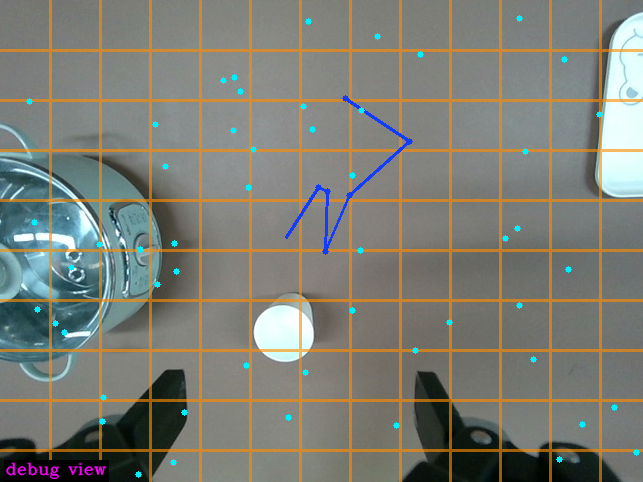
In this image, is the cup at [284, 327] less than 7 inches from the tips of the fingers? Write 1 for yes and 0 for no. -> 0
